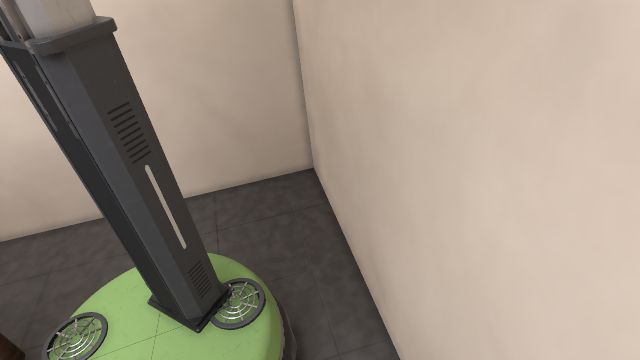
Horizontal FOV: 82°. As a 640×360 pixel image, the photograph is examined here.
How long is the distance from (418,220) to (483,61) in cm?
32.0

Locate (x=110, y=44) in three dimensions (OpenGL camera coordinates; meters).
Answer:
(-0.289, 0.187, -0.511)

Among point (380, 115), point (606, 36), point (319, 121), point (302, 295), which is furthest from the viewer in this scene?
point (319, 121)

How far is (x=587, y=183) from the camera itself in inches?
11.16

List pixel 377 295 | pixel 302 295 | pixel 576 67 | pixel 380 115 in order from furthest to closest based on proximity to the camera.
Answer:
pixel 302 295
pixel 377 295
pixel 380 115
pixel 576 67

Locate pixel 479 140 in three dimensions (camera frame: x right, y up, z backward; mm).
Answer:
(175, 43, -405)

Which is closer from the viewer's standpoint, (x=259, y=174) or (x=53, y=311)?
(x=53, y=311)

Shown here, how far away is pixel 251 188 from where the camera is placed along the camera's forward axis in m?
1.601

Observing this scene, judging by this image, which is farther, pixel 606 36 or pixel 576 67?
pixel 576 67

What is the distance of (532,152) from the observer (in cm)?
33.2

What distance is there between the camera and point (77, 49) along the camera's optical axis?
476 millimetres

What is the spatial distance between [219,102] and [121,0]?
0.430m

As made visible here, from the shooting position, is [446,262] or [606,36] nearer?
[606,36]

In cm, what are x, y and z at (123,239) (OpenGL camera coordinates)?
(-38.6, -11.7, -72.6)

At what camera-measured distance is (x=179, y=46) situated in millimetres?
1234

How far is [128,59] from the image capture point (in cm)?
121.6

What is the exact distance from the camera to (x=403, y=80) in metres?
0.555

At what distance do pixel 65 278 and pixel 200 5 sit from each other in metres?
1.046

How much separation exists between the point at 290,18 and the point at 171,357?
1.076 m

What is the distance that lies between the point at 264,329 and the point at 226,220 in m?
0.701

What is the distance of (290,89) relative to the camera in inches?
56.18

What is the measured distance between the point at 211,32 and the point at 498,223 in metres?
1.136

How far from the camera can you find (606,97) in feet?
0.828
